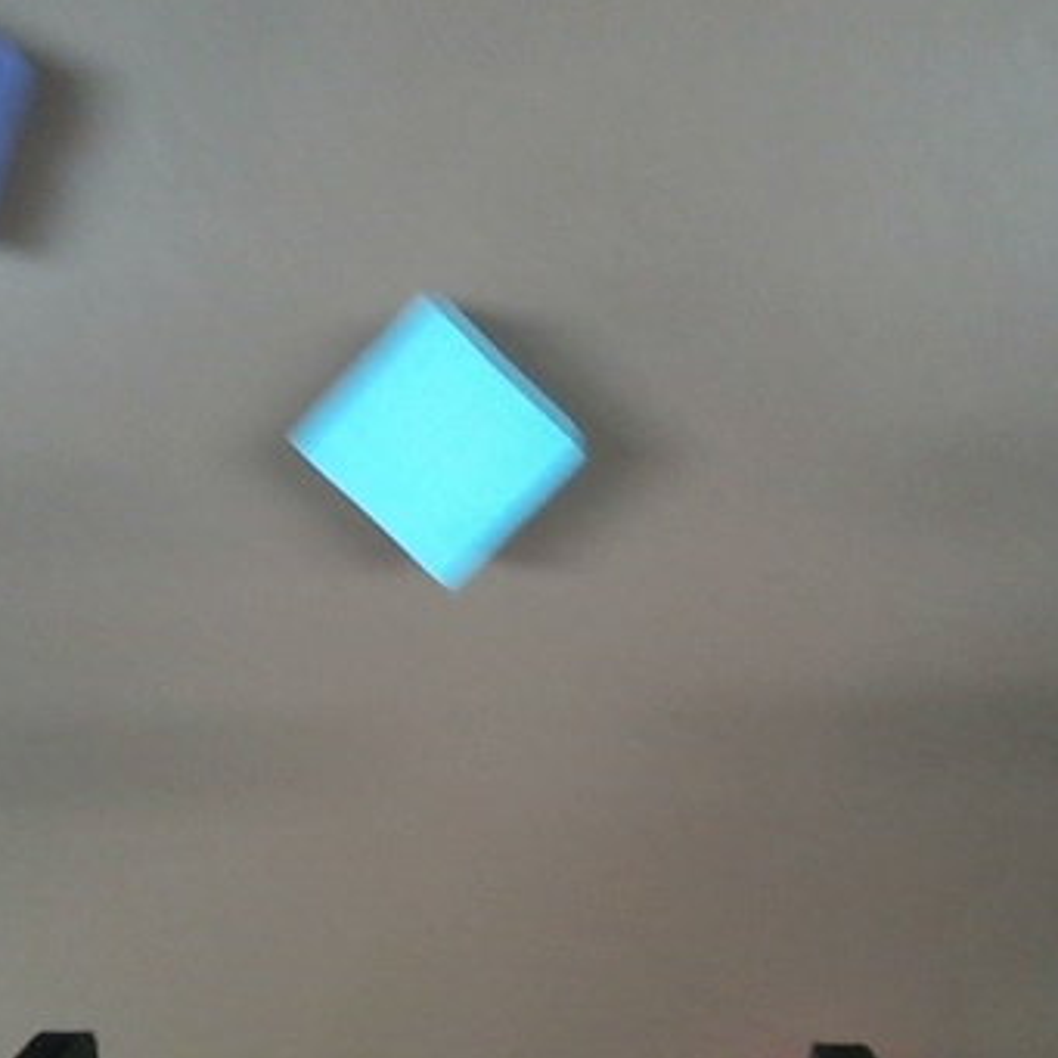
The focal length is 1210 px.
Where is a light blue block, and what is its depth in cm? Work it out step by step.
Position in the image: (439, 442)
Endpoints: (356, 361), (525, 522)
Size in pixels = √((525 - 356)² + (522 - 361)²) = 233 px
Real size ≈ 6.7 cm
Distance = focal length × real size / size in pixels = 1210 × 6.7 / 233 = 34.8 cm
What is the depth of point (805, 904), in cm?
45.1
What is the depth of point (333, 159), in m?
0.384
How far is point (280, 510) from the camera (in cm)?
41.8
